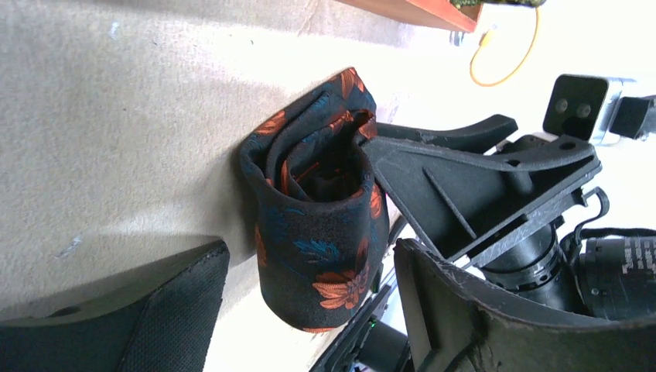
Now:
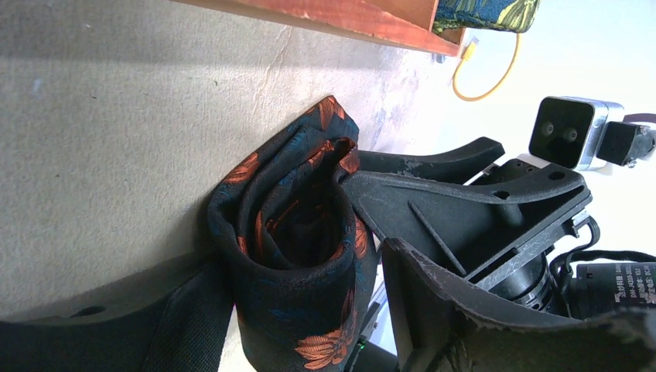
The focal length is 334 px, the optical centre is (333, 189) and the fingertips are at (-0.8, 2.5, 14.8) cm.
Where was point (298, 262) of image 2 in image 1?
[321, 201]
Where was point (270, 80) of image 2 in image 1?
[298, 45]
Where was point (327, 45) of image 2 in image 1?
[350, 17]
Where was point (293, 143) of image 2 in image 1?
[317, 105]
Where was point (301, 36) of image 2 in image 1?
[326, 6]
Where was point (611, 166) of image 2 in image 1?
[624, 140]
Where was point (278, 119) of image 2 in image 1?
[303, 84]
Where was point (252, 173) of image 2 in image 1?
[279, 128]
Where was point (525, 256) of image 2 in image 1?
[534, 224]
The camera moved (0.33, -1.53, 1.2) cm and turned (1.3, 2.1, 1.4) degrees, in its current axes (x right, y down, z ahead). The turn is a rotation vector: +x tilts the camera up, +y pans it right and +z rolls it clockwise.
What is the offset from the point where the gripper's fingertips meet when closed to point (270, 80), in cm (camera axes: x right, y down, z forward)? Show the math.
Same point in image 1: (298, 45)
Lens distortion: small
With the camera's turn undone = (298, 45) rotated by (-1.3, -2.1, -1.4) degrees = (283, 54)
Disparity in y = 54 - 80 = -26 px
Pixels from centre = 54 - 189 = -135 px
Depth = (focal length * move down - pixels from centre * move ahead) / disparity = (334 * (-1.53) - (-135) * 1.2) / (-26) = (-511.02 - (-162)) / (-26) = -349.02 / (-26) = 13.4 cm
Right of the camera = (x - centre x) * depth / focal length = (270 - 333) * 13.4 / 334 = -2.5 cm
Down from the camera = (y - centre y) * depth / focal length = (80 - 189) * 13.4 / 334 = -4.4 cm
From the fingertips = (right, down, depth) - fingertips = (-2.5, -4.4, 13.4) - (-0.8, 2.5, 14.8) = (-1.7, -6.9, -1.4) cm
Is that point where the fingertips would close? no
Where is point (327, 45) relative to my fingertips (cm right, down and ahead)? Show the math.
Same point in image 1: (350, 17)
Lens distortion: small
With the camera's turn undone = (350, 17) rotated by (-1.3, -2.1, -1.4) degrees = (334, 26)
Disparity in y = 26 - 45 = -19 px
Pixels from centre = 26 - 189 = -163 px
Depth = (focal length * move down - pixels from centre * move ahead) / disparity = (334 * (-1.53) - (-163) * 1.2) / (-19) = (-511.02 - (-195.6)) / (-19) = -315.42 / (-19) = 16.6 cm
Right of the camera = (x - centre x) * depth / focal length = (327 - 333) * 16.6 / 334 = -0.3 cm
Down from the camera = (y - centre y) * depth / focal length = (45 - 189) * 16.6 / 334 = -7.2 cm
From the fingertips = (right, down, depth) - fingertips = (-0.3, -7.2, 16.6) - (-0.8, 2.5, 14.8) = (0.5, -9.7, 1.8) cm
Is that point where the fingertips would close? no
